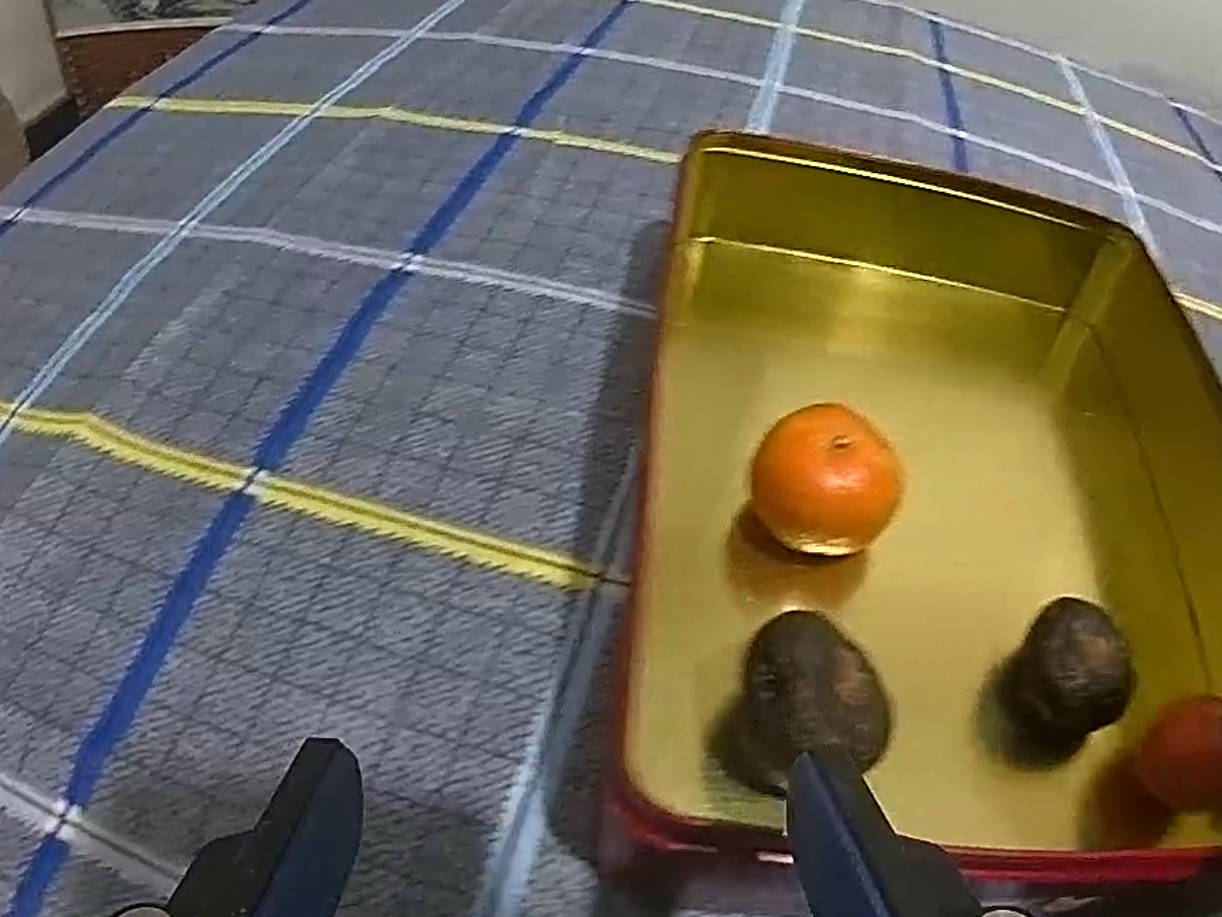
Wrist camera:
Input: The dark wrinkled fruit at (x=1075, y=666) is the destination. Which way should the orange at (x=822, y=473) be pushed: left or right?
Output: right
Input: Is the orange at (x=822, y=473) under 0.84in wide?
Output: no
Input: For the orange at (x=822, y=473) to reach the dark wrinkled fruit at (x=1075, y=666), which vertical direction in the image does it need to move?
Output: down
